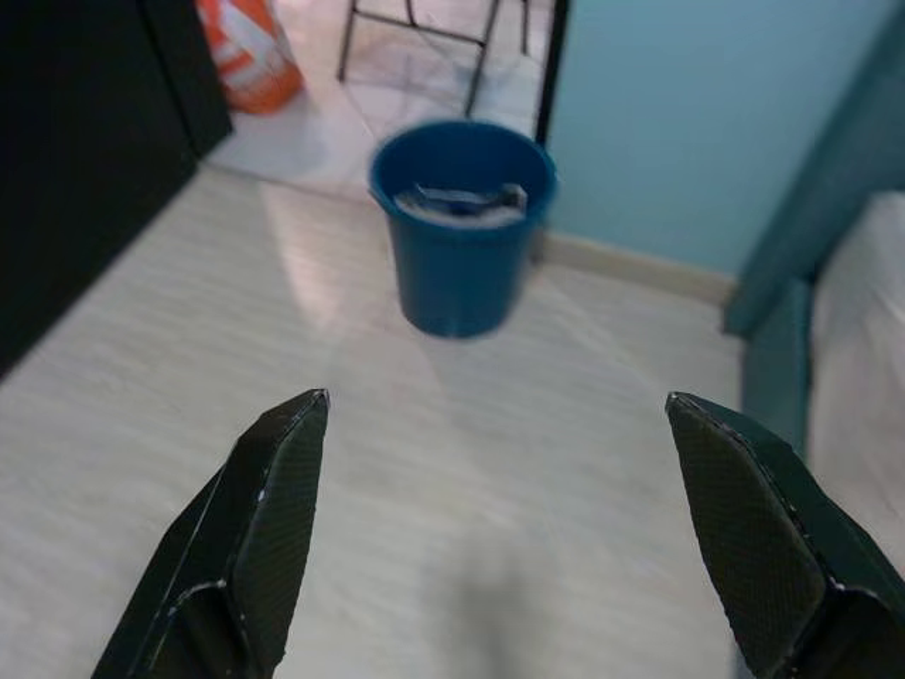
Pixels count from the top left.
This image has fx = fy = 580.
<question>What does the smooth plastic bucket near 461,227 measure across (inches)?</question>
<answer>About 9.3 in</answer>
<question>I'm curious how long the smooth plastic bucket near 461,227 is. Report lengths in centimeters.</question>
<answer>About 34.4 cm</answer>
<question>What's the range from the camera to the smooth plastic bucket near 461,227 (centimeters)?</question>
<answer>About 78.7 cm</answer>
